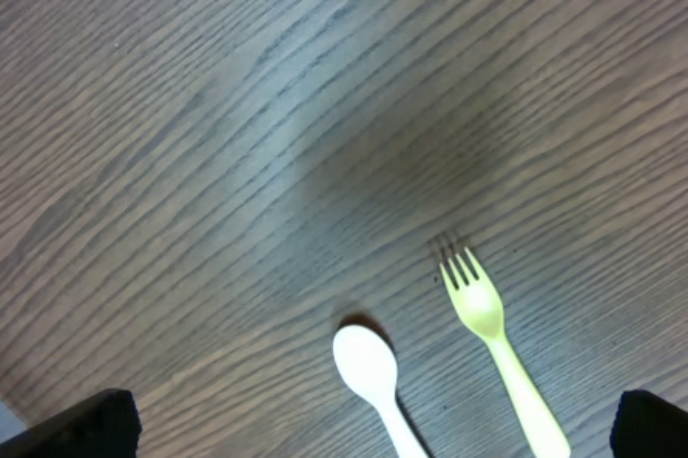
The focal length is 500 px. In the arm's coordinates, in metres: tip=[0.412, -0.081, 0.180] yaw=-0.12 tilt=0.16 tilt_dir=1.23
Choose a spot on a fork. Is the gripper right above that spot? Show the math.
Fork: at (475, 299)
Going straight down, the gripper lands at: (357, 207)
Error right in the image ≈ 0.066 m
Error up in the image ≈ -0.052 m
Image right, in the arm's axes = (cos(yaw), sin(yaw)) = (cos(-0.12), sin(-0.12)) = (0.993, -0.120)
Image up, in the arm's axes = (-sin(yaw), cos(yaw)) = (0.120, 0.993)
Move = error right · image right + error up · image up = 0.066 · (0.993, -0.120) + (-0.052) · (0.120, 0.993) = (0.059, -0.060) m
Target = tip + move = (0.412, -0.081) + (0.059, -0.060) = (0.471, -0.141) m
Length of the move = √(0.059² + (-0.060)²) = 0.084 m
Lined up (within 0.02 m)? 0.084 ≥ 0.02, so no
